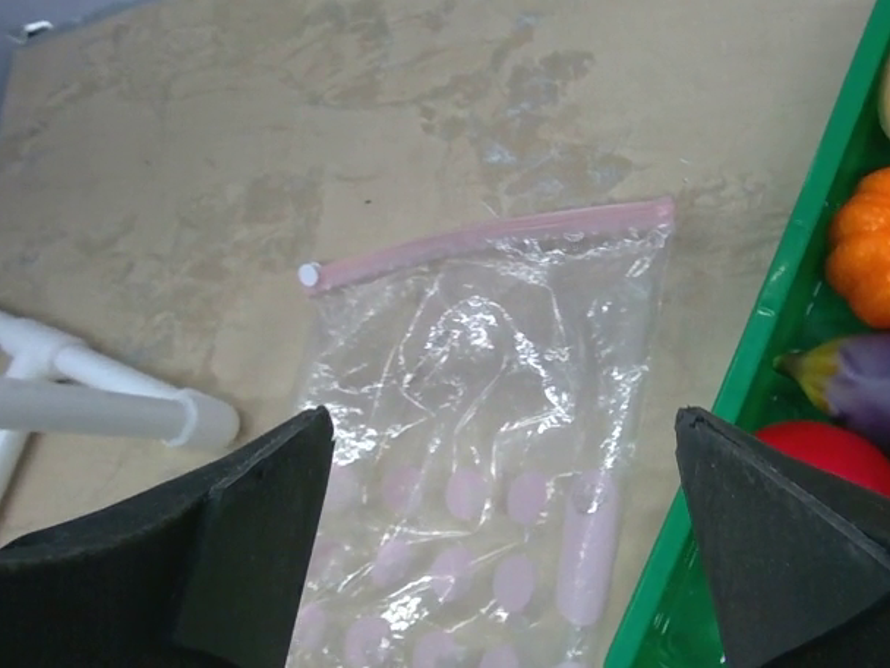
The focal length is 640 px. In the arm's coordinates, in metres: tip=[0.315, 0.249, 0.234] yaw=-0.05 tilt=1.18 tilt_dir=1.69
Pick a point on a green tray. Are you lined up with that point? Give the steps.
Green tray: at (821, 323)
Spot straight below the gripper: (656, 497)
Offset right in the picture ≈ 0.092 m
Offset up in the picture ≈ 0.085 m
Picture right, in the arm's axes = (cos(yaw), sin(yaw)) = (cos(-0.05), sin(-0.05)) = (0.999, -0.050)
Picture up, in the arm's axes = (-sin(yaw), cos(yaw)) = (0.050, 0.999)
Move = offset right × picture right + offset up × picture up = 0.092 × (0.999, -0.050) + 0.085 × (0.050, 0.999) = (0.096, 0.080) m
Goal = tip + move = (0.315, 0.249) + (0.096, 0.080) = (0.411, 0.329) m
Distance to move = √(0.096² + 0.080²) = 0.125 m
Lined up (within 0.02 m)? 0.125 ≥ 0.02, so no
